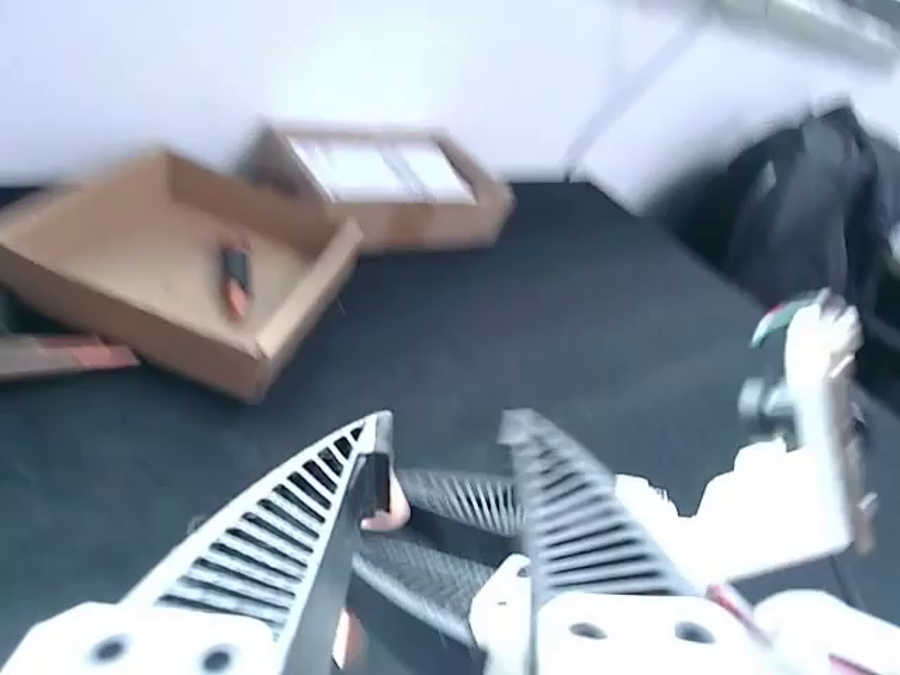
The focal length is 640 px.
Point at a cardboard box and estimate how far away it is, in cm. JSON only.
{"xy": [419, 221], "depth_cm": 56.1}
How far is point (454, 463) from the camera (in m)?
0.389
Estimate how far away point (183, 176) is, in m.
0.474
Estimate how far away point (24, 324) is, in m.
0.351
